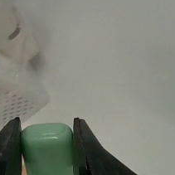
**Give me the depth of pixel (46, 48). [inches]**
17.7 in.

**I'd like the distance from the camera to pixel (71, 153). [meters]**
0.136 m.

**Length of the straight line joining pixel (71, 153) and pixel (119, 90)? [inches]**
9.8 in.

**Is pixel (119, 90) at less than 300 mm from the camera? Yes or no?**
No.

